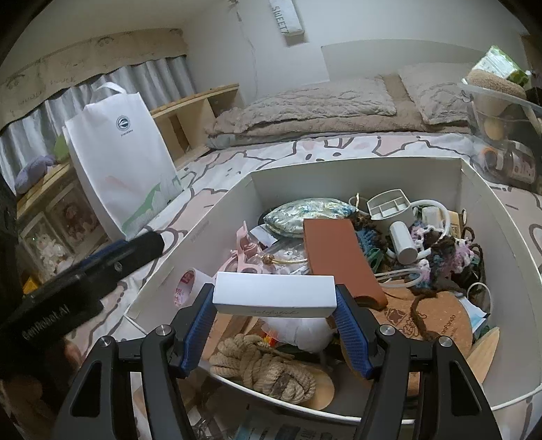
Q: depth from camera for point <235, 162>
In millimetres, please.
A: approx. 726 millimetres
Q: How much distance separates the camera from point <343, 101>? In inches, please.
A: approx. 28 inches
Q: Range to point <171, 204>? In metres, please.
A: approx. 0.58 metres
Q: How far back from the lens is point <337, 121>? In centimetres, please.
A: approx. 71 centimetres
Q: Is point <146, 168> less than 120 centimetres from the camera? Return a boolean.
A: true
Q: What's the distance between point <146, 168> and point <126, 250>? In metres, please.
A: approx. 0.50 metres
